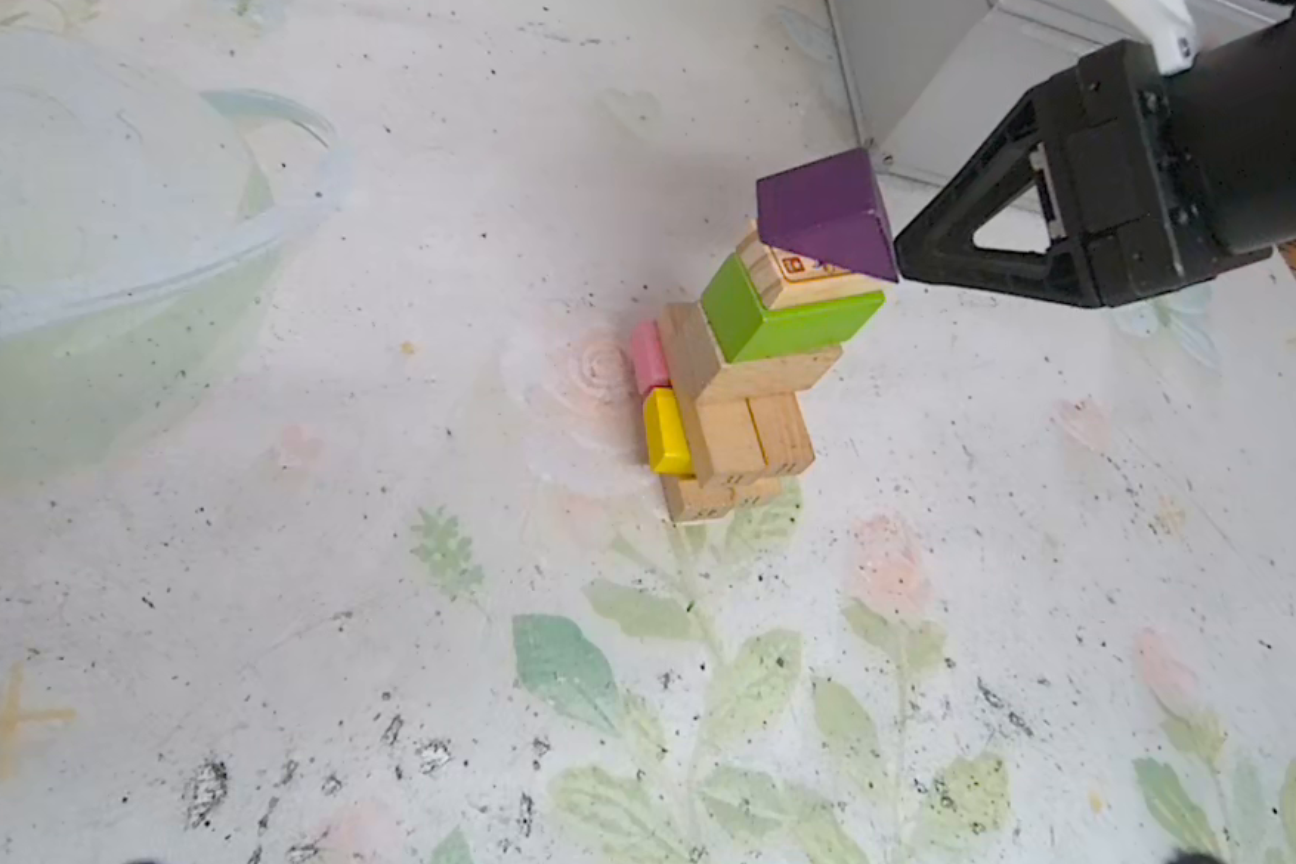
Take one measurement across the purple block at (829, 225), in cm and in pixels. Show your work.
Real size: about 4.3 cm
Edge pixels: (765, 242), (885, 211)
Size in the image = sqrt((885 - 765)^2 + (242 - 211)^2) = 124 px
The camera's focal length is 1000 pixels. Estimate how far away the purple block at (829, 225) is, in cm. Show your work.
Distance from the camera = focal length * real size / size in the image = 1000 * 4.3 / 124 = 34.7 cm
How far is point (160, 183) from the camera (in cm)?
40.5
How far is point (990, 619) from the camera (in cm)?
46.2
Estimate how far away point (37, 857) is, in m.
0.285
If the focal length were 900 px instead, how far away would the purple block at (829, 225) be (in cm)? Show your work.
Distance from the camera = focal length * real size / size in the image = 900 * 4.3 / 124 = 31.2 cm
